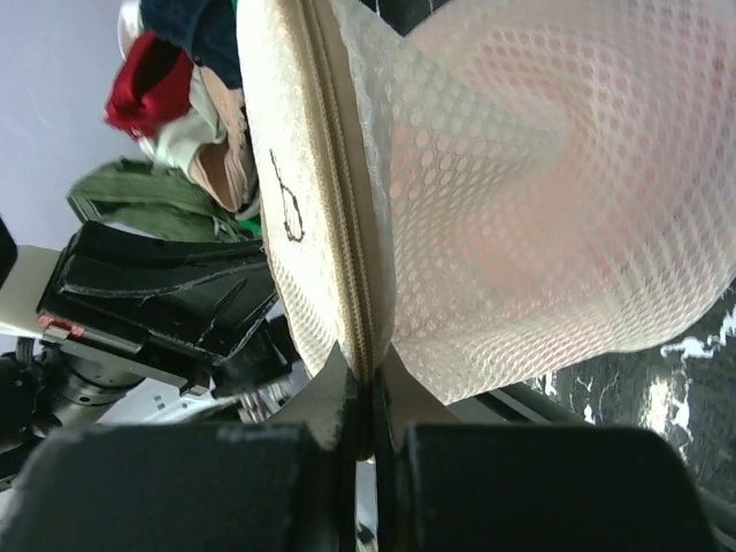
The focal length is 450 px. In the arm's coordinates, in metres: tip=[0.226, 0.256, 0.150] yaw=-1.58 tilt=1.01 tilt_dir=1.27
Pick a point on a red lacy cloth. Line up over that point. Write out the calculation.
Red lacy cloth: at (150, 97)
Spot straight below the gripper: (450, 301)
Gap right in the picture ~ -0.369 m
Gap up in the picture ~ 0.004 m
Picture right, in the arm's axes = (cos(yaw), sin(yaw)) = (cos(-1.58), sin(-1.58)) = (-0.009, -1.000)
Picture up, in the arm's axes = (-sin(yaw), cos(yaw)) = (1.000, -0.009)
Move = gap right * picture right + gap up * picture up = -0.369 * (-0.009, -1.000) + 0.004 * (1.000, -0.009) = (0.007, 0.369) m
New position = tip + move = (0.226, 0.256) + (0.007, 0.369) = (0.233, 0.625) m
Distance to move = sqrt(0.007**2 + 0.369**2) = 0.369 m
Lined up already (within 0.02 m)? 0.369 >= 0.02, so no
